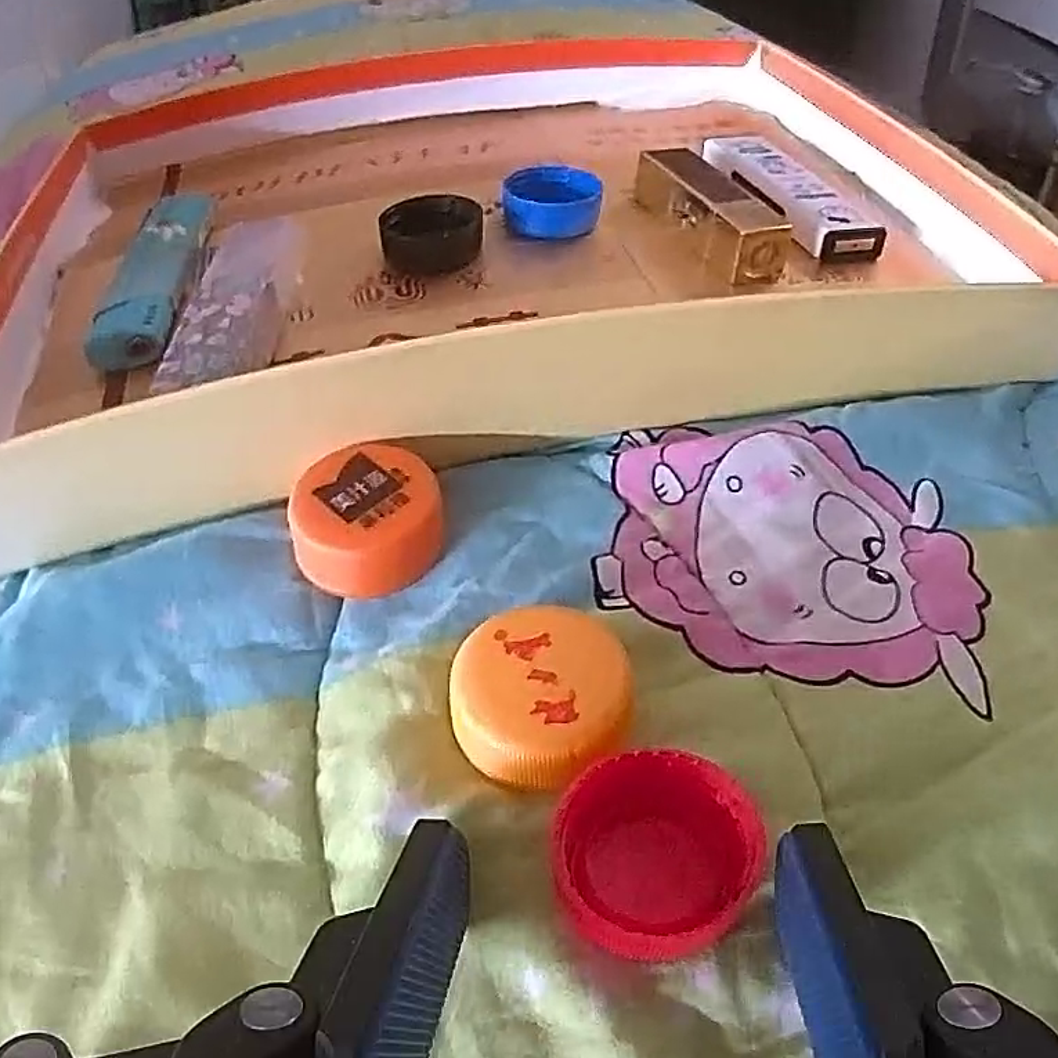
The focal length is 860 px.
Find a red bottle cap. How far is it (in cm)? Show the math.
Pixel: (660, 873)
Edge pixels: (659, 748), (659, 963)
Apparent size = 963 - 748 = 215 px
Physical size ≈ 3.1 cm
Distance from the camera = focal length × physical size / apparent size = 860 × 3.1 / 215 = 12.4 cm
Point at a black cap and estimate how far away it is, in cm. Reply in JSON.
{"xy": [432, 233], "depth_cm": 23.4}
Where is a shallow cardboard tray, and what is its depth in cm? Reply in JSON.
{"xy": [508, 396], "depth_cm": 16.7}
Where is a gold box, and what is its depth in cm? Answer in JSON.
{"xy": [715, 216], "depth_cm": 22.4}
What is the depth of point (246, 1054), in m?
0.068
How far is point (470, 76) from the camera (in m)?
0.299
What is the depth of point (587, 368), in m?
0.168
